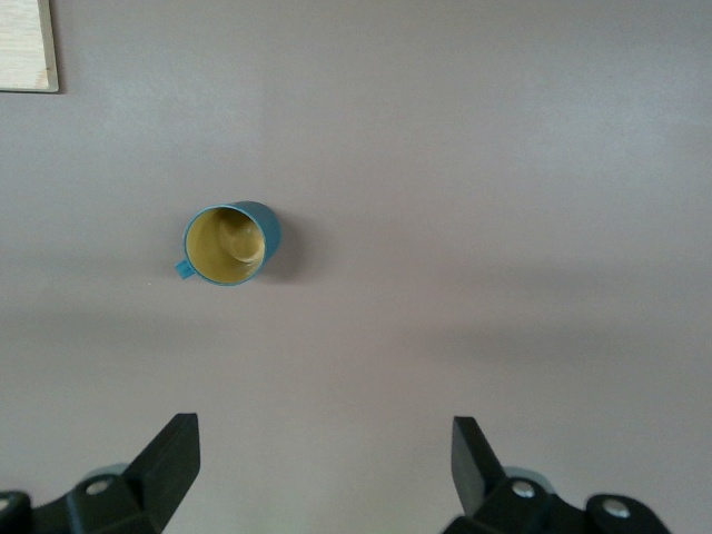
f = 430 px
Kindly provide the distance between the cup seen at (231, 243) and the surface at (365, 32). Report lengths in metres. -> 0.282 metres.
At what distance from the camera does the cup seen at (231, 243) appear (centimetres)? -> 51.3 centimetres.
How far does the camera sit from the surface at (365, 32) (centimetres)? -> 47.0 centimetres.
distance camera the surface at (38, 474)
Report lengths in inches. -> 23.1 inches.
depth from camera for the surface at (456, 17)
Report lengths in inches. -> 18.3 inches.
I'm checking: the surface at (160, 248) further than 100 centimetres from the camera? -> No.
